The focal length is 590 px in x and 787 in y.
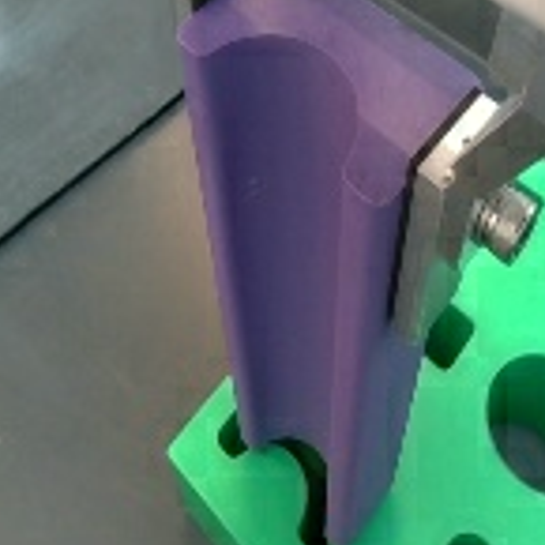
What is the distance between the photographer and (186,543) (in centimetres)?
28.4

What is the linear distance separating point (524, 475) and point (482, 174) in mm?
222

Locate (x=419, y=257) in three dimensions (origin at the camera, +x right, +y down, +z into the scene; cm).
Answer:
(2.9, -0.2, 11.7)

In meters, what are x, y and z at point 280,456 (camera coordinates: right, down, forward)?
(0.003, 0.060, 0.251)

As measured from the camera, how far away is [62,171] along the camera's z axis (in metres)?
0.40

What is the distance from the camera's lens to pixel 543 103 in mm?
91

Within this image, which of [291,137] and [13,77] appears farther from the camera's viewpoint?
[13,77]

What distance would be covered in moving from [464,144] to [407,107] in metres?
0.01

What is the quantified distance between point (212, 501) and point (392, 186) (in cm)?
16.7

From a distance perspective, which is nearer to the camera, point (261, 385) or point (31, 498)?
point (261, 385)

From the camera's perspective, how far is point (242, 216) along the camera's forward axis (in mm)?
158

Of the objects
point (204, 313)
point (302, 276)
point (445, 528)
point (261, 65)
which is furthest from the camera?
point (204, 313)

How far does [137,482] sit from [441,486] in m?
0.15

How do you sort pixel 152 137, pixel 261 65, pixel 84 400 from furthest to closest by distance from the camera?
pixel 152 137 > pixel 84 400 > pixel 261 65

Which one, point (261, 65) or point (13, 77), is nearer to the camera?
point (261, 65)

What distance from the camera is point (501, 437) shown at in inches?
11.69

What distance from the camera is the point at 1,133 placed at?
0.39 metres

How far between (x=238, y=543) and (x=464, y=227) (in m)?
0.16

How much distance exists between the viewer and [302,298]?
0.574 ft

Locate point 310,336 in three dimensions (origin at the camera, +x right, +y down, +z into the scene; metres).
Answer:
(0.012, 0.015, 0.185)

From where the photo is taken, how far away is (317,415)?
0.701ft

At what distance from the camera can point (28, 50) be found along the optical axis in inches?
15.60

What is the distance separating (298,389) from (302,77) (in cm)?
9.9
